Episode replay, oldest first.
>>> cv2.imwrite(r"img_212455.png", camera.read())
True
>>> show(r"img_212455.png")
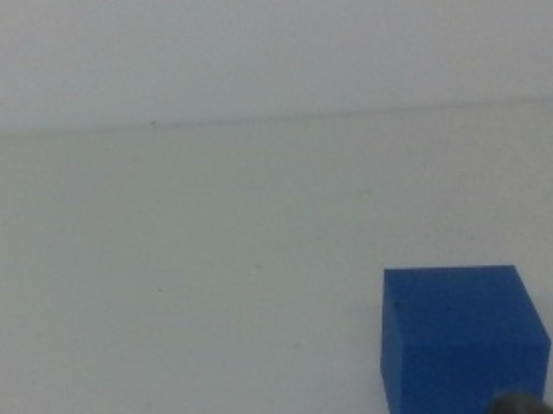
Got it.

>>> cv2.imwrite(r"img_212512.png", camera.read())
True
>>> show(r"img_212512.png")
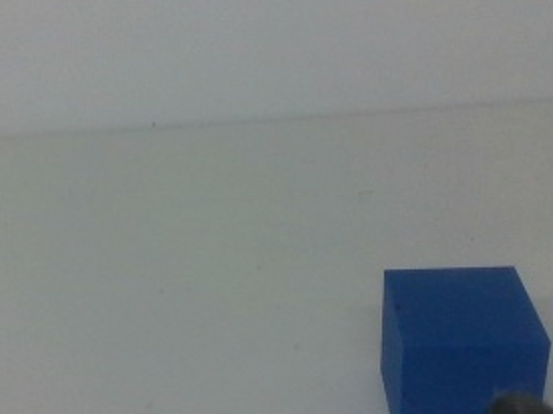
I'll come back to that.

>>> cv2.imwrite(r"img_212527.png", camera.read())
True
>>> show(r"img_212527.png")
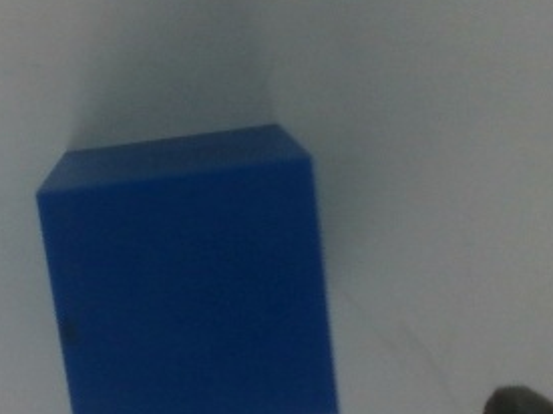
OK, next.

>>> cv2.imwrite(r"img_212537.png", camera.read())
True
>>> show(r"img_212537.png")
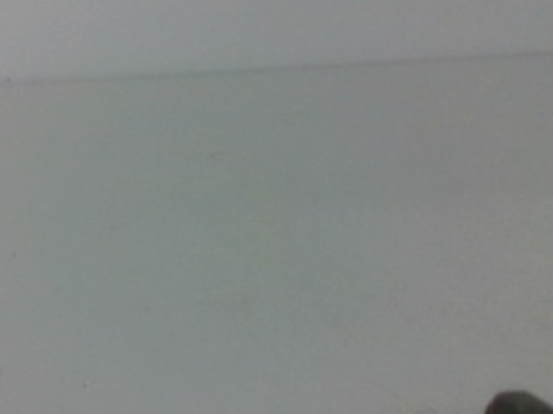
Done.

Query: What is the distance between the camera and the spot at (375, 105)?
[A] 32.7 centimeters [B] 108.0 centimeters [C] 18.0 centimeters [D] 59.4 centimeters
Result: D
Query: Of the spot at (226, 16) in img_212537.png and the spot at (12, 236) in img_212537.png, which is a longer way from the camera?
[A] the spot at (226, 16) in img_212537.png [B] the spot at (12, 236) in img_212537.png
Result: A
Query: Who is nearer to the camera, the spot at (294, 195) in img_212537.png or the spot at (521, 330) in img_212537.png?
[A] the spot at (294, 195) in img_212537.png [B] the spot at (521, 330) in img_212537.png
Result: B
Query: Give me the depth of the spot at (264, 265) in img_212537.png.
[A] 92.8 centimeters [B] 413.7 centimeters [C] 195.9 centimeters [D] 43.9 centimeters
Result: D
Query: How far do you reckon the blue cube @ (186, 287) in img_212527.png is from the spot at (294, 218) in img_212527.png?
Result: 2.3 centimeters
